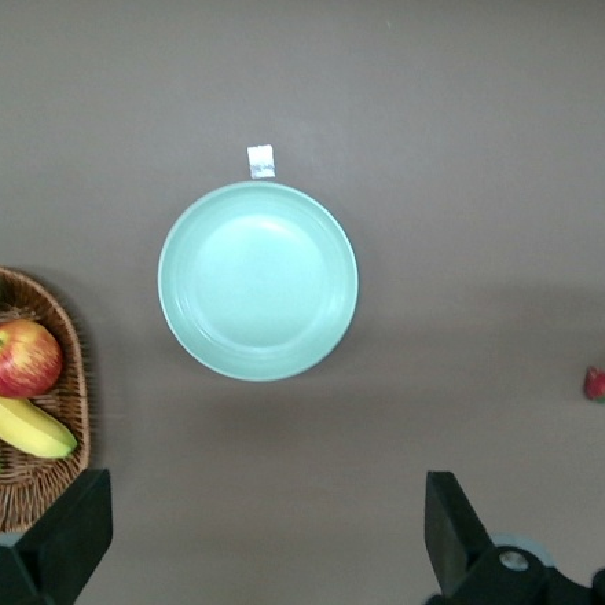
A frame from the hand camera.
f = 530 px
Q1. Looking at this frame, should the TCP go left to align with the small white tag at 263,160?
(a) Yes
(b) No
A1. a

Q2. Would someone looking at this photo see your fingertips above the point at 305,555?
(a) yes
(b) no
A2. a

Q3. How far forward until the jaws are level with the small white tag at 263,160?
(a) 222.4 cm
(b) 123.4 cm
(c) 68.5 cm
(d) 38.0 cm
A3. d

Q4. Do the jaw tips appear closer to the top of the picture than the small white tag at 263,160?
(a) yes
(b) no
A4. b

